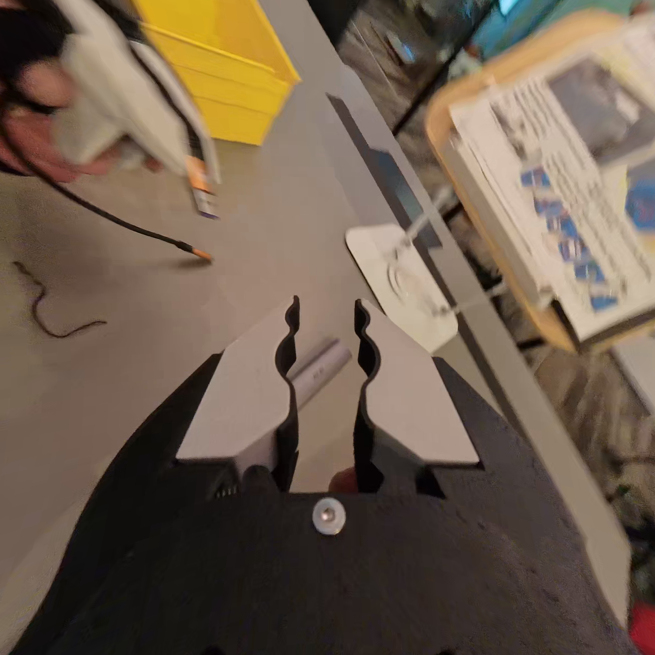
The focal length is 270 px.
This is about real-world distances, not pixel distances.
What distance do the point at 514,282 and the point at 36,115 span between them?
1.312 feet

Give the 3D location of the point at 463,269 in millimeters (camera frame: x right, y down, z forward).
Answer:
(297, -127, 601)

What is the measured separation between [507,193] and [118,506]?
388 mm

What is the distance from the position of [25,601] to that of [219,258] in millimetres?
272

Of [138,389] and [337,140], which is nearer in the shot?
[138,389]

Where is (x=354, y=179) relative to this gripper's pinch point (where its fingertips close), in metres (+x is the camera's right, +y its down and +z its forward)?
(0.049, -0.256, 0.350)

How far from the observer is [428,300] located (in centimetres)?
46.8

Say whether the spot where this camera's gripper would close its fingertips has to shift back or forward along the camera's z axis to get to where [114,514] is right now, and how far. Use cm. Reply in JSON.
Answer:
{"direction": "back", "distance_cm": 10.0}

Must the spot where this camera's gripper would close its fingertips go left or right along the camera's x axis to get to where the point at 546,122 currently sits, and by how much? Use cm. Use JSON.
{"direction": "right", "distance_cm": 24.1}

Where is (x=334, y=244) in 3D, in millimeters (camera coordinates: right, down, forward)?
(10, -123, 405)

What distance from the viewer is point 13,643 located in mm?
145

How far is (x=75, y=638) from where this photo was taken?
0.037 metres

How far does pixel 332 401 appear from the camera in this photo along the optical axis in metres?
0.305

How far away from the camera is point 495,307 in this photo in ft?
6.519

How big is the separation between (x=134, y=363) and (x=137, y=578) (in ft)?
0.714

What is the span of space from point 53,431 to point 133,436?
0.594 feet

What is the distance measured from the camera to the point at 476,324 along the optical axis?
544 mm

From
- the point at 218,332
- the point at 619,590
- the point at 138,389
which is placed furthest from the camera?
the point at 619,590

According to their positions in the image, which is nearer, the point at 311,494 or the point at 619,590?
the point at 311,494

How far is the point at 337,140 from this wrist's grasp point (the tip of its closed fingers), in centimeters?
50.3

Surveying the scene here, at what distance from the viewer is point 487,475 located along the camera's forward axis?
2.37 inches

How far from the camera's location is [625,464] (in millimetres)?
2517

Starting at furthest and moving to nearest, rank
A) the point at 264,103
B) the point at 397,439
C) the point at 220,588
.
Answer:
the point at 264,103 > the point at 397,439 > the point at 220,588

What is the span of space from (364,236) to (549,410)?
0.530m

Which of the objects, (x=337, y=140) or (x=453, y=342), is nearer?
(x=453, y=342)

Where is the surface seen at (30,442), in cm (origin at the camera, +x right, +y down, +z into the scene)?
(-18.8, 7.3, 17.5)

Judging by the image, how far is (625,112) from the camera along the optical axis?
0.291m
